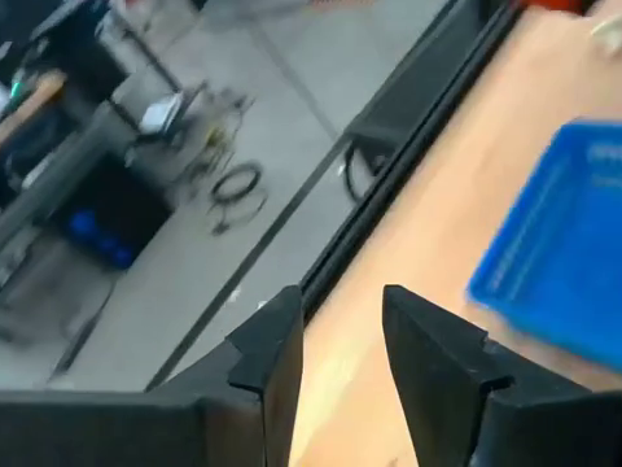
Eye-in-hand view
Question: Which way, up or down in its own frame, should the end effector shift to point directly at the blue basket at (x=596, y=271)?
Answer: down

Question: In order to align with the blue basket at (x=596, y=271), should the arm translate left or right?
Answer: right

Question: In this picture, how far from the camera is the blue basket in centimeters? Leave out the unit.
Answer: 27.5

